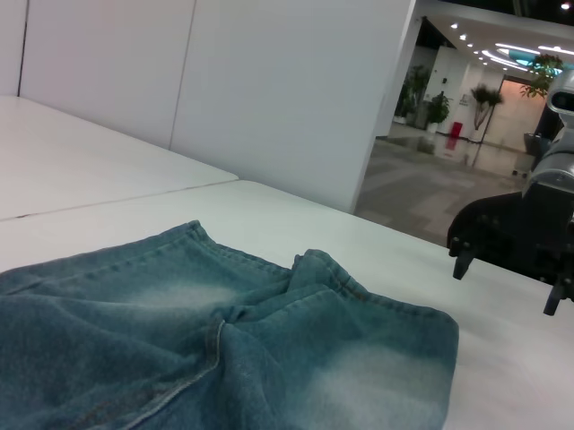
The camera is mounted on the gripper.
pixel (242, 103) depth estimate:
101.0 centimetres
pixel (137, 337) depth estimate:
33.6 centimetres
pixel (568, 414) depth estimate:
44.5 centimetres
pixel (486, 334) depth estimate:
56.4 centimetres
